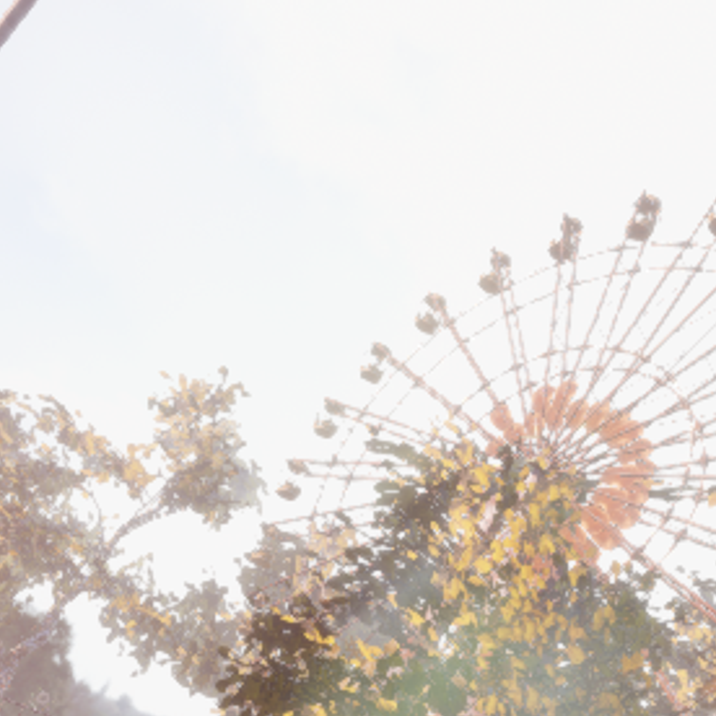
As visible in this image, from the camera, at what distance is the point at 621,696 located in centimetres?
2181

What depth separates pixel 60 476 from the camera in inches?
2377

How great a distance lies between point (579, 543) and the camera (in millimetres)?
40962

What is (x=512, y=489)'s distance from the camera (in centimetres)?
2678

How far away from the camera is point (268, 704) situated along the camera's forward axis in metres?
23.0

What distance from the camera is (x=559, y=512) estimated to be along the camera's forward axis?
27.8 meters

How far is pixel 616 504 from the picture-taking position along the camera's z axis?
4148cm

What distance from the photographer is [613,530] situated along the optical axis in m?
40.3

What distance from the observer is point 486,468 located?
86.1 ft
